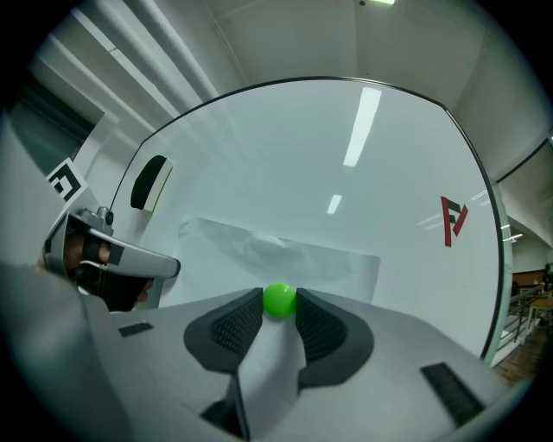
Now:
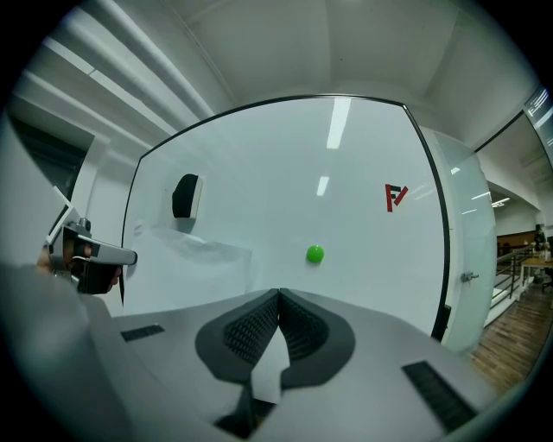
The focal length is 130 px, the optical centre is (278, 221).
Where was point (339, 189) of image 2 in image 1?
[367, 193]
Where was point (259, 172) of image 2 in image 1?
[236, 155]
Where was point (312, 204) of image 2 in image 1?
[311, 214]
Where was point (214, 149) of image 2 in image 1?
[198, 131]
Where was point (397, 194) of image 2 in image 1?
[456, 217]
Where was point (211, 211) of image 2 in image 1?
[167, 205]
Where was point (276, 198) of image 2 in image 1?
[248, 197]
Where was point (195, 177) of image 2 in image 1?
[163, 160]
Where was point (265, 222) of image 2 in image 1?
[222, 235]
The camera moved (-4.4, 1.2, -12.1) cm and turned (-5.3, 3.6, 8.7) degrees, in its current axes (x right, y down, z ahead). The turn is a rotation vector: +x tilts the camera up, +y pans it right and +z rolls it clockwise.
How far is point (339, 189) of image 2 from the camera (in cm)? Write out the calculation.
Match in image 1: (367, 193)
Lens distortion: too large to triangulate
Estimated depth ≈ 23.5 cm
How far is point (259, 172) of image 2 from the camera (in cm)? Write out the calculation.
Match in image 1: (236, 155)
Lens distortion: too large to triangulate
Estimated depth ≈ 27.7 cm
